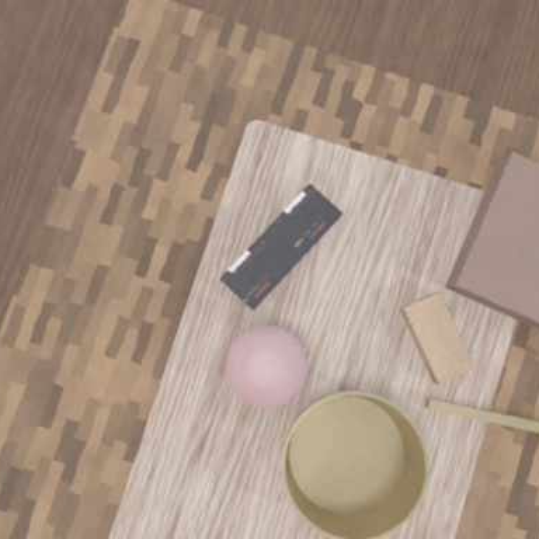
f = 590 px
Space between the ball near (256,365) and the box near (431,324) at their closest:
98 mm
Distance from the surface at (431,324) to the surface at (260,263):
160 mm
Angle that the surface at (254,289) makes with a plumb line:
90 deg
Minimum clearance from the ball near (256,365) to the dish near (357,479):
13 mm
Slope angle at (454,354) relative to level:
0 deg
